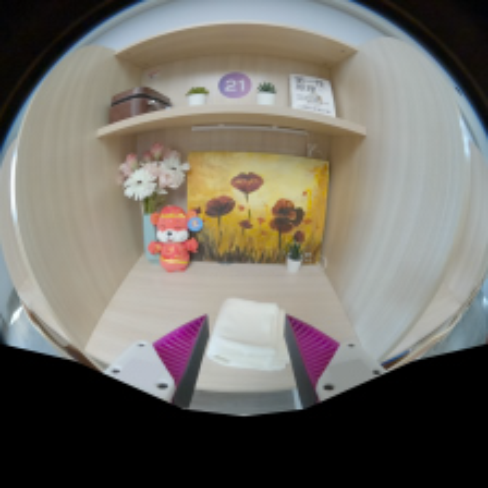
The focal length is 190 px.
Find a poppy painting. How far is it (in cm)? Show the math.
Pixel: (253, 205)
Edges: (258, 153), (258, 262)
Apparent size = 262 - 153 = 109 px
Physical size ≈ 38.4 cm
Depth = focal length · physical size / apparent size = 190 · 38.4 / 109 = 66.9 cm
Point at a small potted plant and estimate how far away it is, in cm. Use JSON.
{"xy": [197, 94], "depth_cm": 38.3}
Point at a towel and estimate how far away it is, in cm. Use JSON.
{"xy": [247, 334], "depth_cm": 39.8}
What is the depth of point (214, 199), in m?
0.629
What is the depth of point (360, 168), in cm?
40.9
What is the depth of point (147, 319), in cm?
44.6
